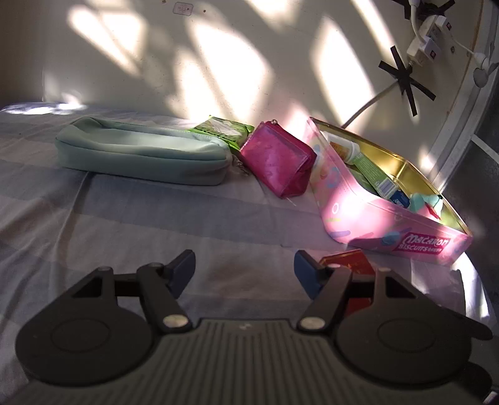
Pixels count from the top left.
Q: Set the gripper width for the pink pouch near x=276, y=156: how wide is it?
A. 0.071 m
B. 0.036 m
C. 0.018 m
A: A.
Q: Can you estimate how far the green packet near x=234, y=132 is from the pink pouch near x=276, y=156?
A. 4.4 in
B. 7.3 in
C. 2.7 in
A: A.
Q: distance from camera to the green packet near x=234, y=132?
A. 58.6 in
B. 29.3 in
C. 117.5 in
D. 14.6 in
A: D.
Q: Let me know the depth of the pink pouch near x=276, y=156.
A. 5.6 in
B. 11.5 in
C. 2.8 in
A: B.
